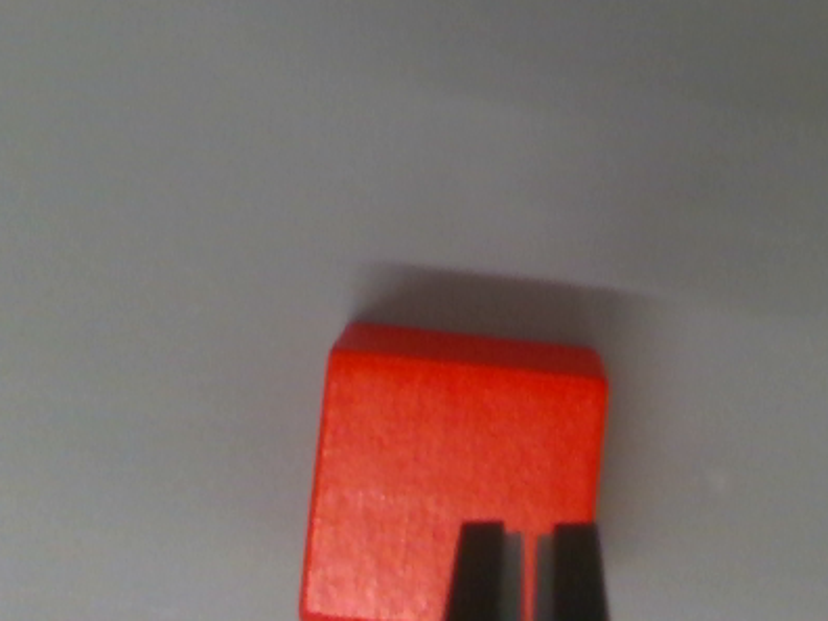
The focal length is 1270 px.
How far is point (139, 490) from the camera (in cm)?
21.8
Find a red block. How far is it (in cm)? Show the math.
Position in the image: (448, 431)
Opposite edges: (316, 470), (595, 501)
Apparent size = √((595 - 316)² + (501 - 470)²) = 281 px
Actual size ≈ 4.4 cm
Depth = focal length · actual size / apparent size = 1270 · 4.4 / 281 = 19.9 cm
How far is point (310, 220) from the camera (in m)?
0.215
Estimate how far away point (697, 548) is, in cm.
22.1
